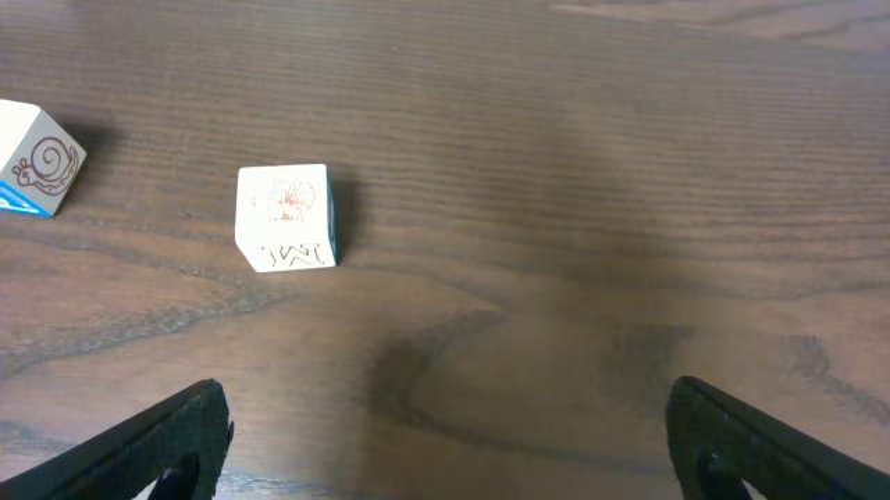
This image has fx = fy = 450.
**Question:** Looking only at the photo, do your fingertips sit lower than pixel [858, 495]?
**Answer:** nope

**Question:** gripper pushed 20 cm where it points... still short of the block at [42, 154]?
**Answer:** nope

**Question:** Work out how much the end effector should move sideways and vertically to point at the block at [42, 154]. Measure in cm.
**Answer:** left by 14, up by 4

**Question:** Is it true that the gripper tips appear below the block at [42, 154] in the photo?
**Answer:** yep

